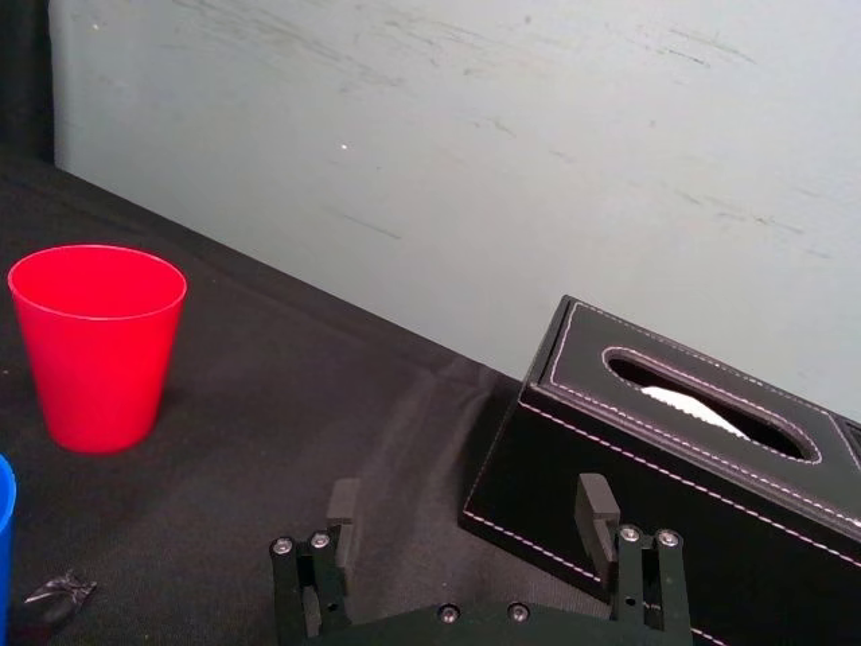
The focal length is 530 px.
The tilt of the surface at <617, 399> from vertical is 88°.
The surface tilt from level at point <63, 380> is 83°.
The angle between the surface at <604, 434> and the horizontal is 89°.
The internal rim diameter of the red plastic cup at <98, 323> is 62 millimeters.
